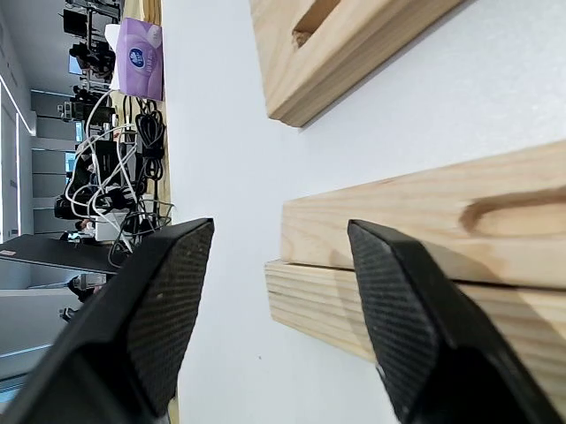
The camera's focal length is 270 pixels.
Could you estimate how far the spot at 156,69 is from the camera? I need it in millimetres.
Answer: 479 mm.
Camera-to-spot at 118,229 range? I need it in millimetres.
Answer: 594 mm.
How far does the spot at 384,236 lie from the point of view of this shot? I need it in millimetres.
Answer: 75 mm.
